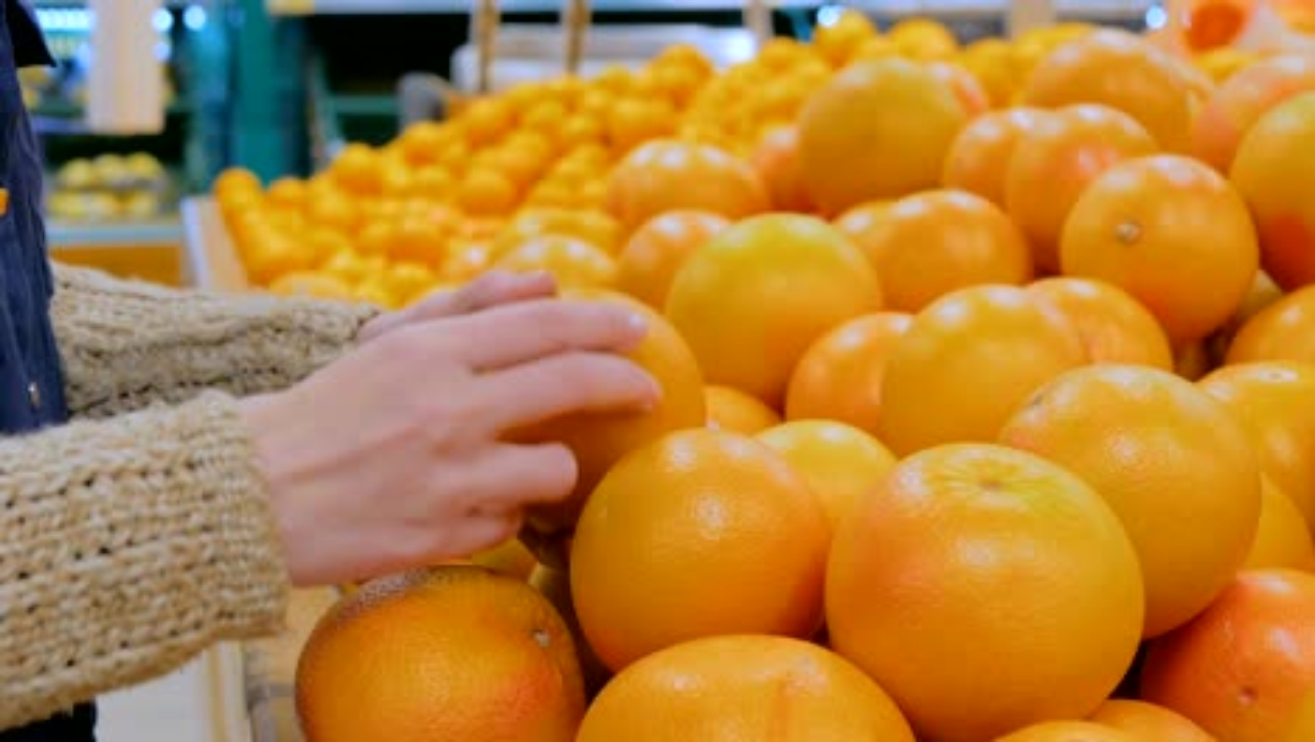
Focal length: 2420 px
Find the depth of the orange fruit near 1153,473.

Seen from the camera, the orange fruit near 1153,473 lies at a depth of 93.3 centimetres.

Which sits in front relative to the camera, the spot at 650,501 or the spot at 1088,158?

Of the spot at 650,501 and the spot at 1088,158, the one in front from the camera's view is the spot at 650,501.

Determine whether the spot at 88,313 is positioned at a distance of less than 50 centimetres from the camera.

No.

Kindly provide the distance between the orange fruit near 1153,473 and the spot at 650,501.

The 3D distance between the orange fruit near 1153,473 and the spot at 650,501 comes to 19.5 centimetres.

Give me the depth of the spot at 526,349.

Measured from the camera, the spot at 526,349 is 93.7 centimetres away.

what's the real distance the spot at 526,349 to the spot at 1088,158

The direct distance between the spot at 526,349 and the spot at 1088,158 works out to 42.6 centimetres.

